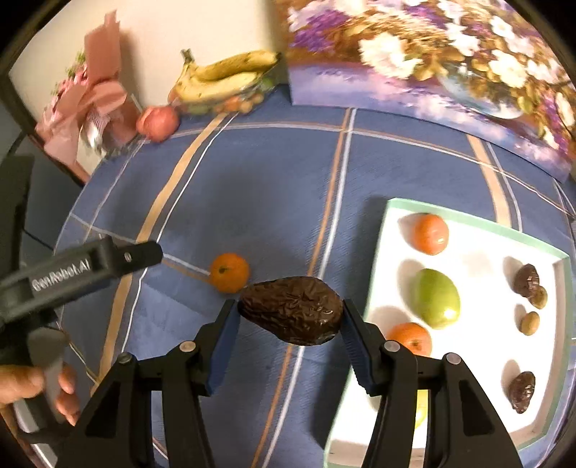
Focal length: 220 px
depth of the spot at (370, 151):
23.7 cm
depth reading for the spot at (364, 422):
13.1 cm
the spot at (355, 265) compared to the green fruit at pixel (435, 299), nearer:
the green fruit at pixel (435, 299)
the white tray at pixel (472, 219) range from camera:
15.5 cm
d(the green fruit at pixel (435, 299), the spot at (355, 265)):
7.8 cm
